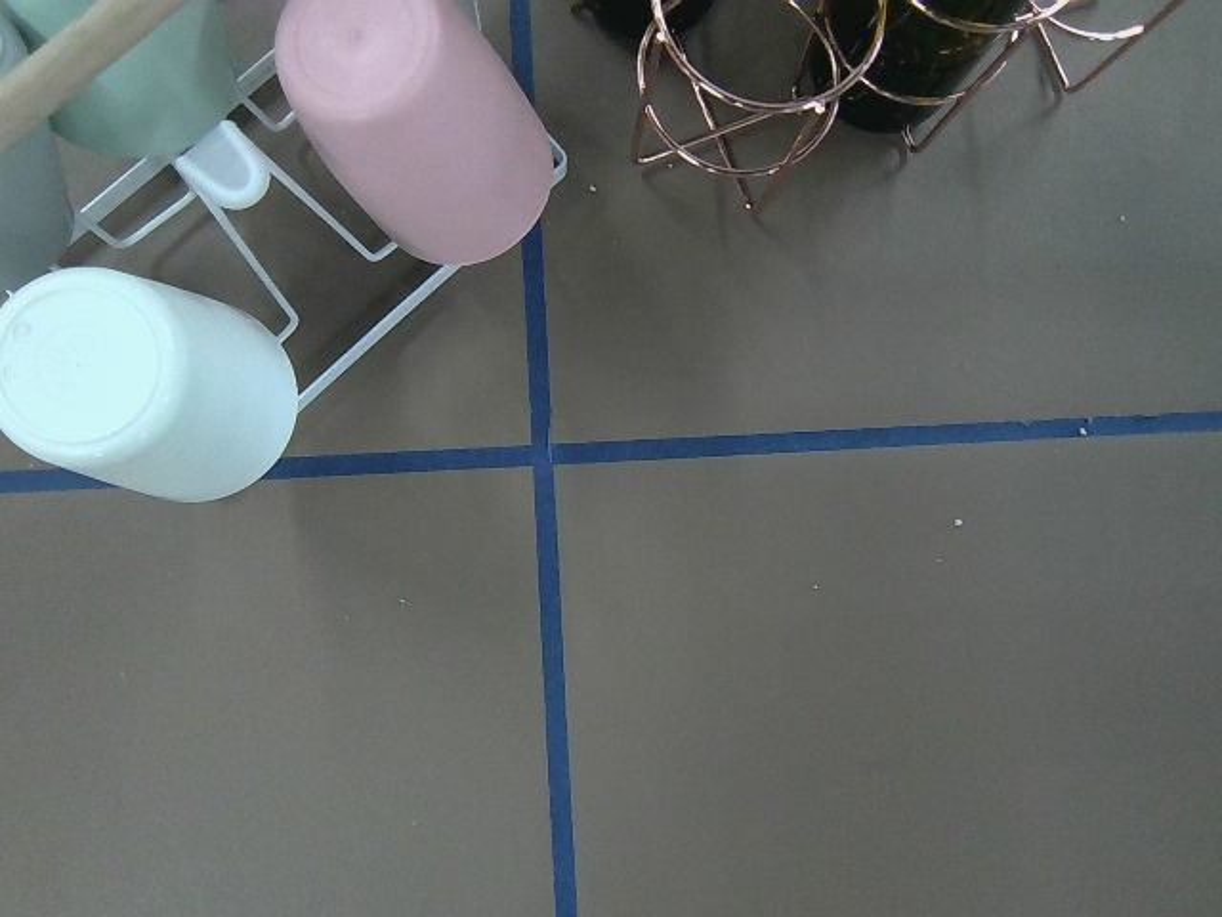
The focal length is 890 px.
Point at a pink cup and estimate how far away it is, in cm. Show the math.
Location: (413, 113)
Opposite edges: (331, 171), (497, 58)
Apparent size = sqrt((497 - 331)**2 + (171 - 58)**2) = 201 px
Real size ~ 6.5 cm
Distance = focal length * real size / apparent size = 890 * 6.5 / 201 = 28.8 cm
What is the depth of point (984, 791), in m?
0.42
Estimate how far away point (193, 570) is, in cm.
40.0
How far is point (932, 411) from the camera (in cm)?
42.7
